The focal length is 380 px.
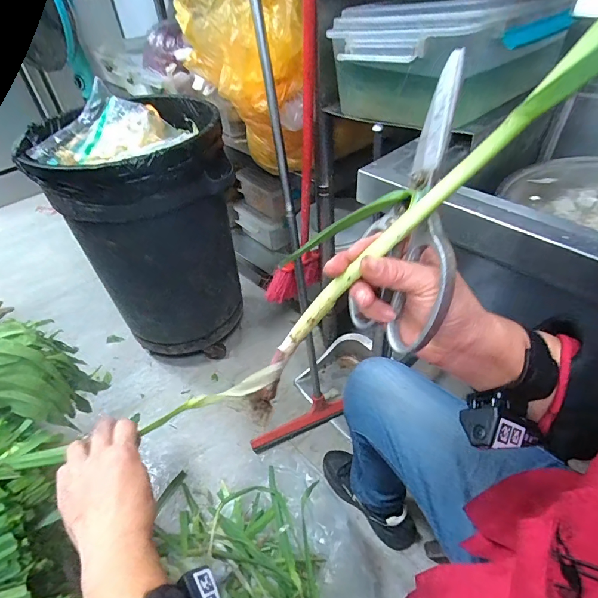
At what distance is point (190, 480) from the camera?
41.46 inches

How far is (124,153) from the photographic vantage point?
0.973 m

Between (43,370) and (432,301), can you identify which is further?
(43,370)

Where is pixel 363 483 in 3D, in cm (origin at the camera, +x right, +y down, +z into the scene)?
(13.8, 39.7, 83.1)

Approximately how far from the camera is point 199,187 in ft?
3.010

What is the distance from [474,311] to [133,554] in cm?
32.3

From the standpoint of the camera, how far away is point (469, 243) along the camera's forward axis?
19.51 inches

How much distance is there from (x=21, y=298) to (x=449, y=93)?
79.90 inches

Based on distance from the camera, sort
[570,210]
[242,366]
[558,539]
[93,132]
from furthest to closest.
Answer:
[242,366]
[93,132]
[570,210]
[558,539]

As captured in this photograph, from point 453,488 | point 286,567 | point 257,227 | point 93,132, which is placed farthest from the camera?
point 257,227

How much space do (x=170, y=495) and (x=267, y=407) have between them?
0.833m

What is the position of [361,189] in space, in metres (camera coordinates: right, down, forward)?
(0.094, -0.165, 0.579)

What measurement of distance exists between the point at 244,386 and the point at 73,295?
1631 millimetres

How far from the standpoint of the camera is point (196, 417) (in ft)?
3.855

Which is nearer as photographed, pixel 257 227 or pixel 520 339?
pixel 520 339

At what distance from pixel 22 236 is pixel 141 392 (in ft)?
4.423

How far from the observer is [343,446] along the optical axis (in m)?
1.121

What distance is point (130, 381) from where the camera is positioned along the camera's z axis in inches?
51.34

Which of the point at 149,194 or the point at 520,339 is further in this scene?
the point at 149,194

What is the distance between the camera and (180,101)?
3.606 ft

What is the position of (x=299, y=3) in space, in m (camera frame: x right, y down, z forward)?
(0.002, -0.540, 0.703)

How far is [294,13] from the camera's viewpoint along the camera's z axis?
0.712m

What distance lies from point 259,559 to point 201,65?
3.425ft
